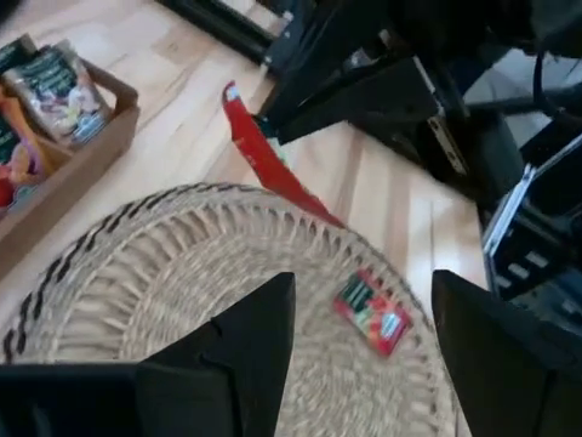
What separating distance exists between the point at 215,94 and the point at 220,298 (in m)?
0.28

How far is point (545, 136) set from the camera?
1.988ft

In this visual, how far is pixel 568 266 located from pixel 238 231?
69.9 centimetres

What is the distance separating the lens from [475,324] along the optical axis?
0.08 meters

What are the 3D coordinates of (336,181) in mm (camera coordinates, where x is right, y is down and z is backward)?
(61, -49, -516)

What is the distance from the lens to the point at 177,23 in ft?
1.82

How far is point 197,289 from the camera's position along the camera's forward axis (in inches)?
13.03

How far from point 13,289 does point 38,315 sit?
0.084 feet

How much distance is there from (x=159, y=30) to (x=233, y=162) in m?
0.22

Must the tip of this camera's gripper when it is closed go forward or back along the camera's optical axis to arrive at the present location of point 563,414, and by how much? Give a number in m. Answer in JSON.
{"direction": "back", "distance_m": 0.056}

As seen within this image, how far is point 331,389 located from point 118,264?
20.0cm

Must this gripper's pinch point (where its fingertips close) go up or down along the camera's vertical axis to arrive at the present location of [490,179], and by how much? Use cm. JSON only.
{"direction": "up", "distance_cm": 4.0}

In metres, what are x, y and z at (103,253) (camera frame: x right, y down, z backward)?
(-0.142, 0.026, -0.314)

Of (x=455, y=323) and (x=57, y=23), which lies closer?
(x=455, y=323)

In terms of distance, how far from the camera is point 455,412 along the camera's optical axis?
37.1cm

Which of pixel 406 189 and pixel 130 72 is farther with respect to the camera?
pixel 406 189

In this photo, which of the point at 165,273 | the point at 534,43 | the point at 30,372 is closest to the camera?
the point at 30,372

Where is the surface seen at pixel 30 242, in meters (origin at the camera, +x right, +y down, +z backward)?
(-0.180, 0.017, -0.292)

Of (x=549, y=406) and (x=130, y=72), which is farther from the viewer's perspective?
(x=130, y=72)

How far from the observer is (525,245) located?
722mm

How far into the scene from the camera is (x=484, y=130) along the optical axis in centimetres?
18.2

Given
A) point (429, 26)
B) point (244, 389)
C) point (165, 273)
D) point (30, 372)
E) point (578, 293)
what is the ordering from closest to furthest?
point (30, 372) < point (244, 389) < point (429, 26) < point (165, 273) < point (578, 293)

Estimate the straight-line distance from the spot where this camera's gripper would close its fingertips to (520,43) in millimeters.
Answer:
115

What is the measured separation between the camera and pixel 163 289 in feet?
1.04

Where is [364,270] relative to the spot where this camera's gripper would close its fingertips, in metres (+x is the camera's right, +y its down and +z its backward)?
(0.060, 0.036, -0.317)

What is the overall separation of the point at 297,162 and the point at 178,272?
0.23m

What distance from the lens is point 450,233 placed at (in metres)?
0.57
